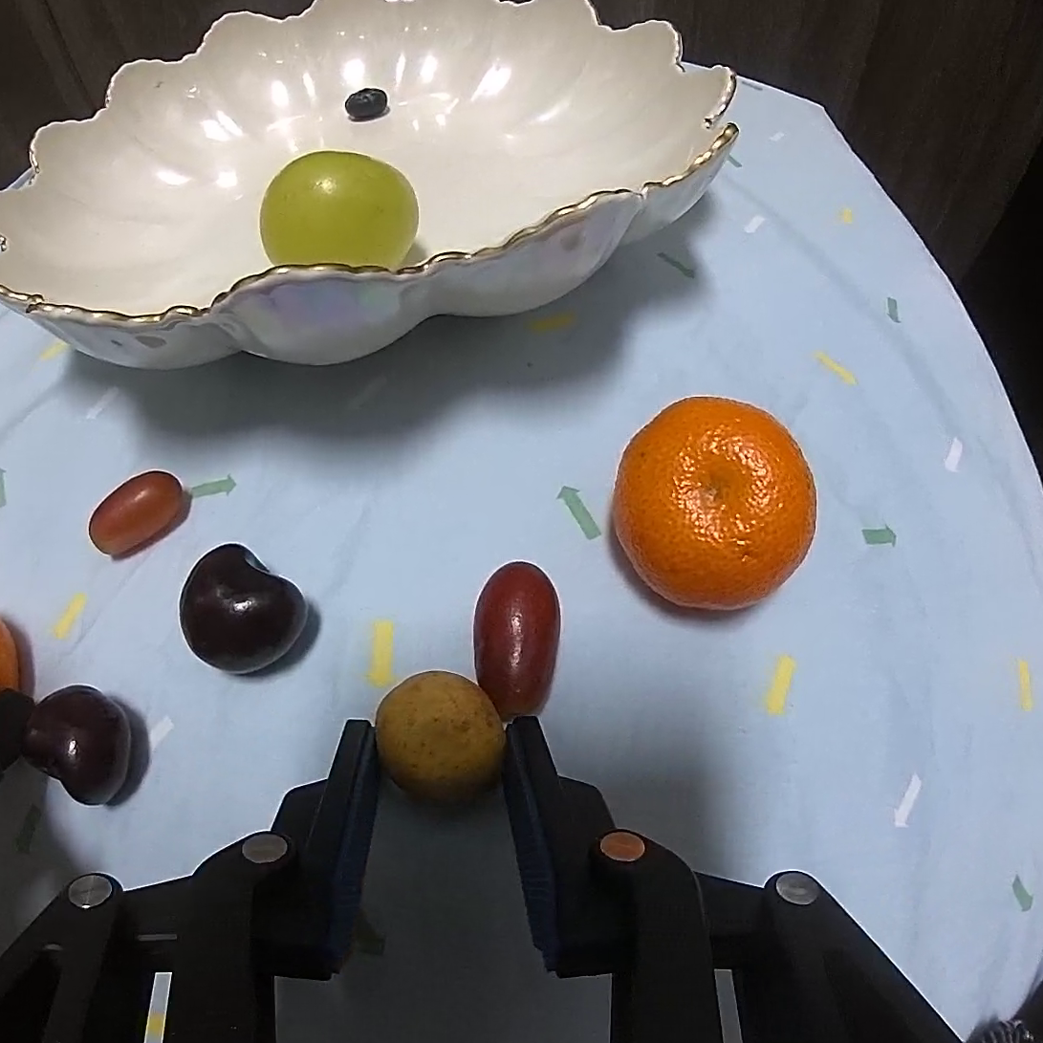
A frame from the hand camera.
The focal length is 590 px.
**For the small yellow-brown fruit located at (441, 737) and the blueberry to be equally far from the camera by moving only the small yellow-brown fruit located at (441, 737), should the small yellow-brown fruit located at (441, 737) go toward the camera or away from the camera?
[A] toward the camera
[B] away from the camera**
B

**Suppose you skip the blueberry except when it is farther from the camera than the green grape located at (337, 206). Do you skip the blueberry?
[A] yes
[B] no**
B

